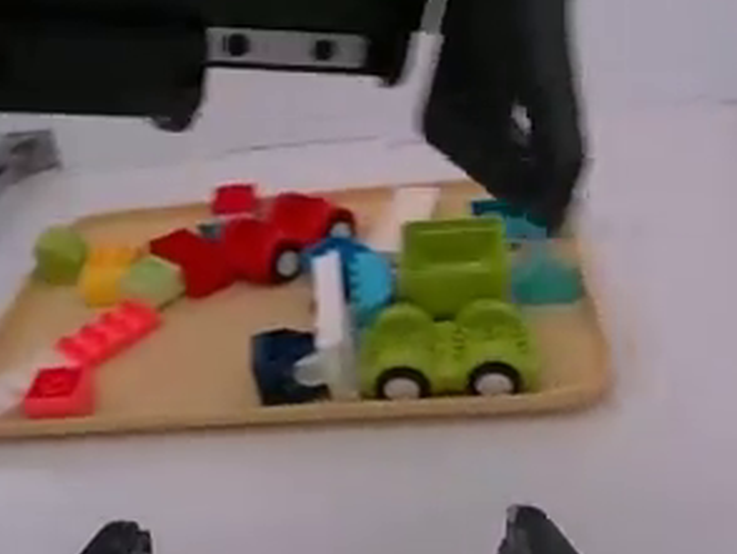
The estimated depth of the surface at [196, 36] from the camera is 8.1 in.
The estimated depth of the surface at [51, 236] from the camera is 27.5 in.
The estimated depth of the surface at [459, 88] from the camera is 7.9 in.
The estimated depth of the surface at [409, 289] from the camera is 23.1 in.
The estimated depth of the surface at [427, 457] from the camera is 20.0 in.
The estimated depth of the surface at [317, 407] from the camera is 21.1 in.
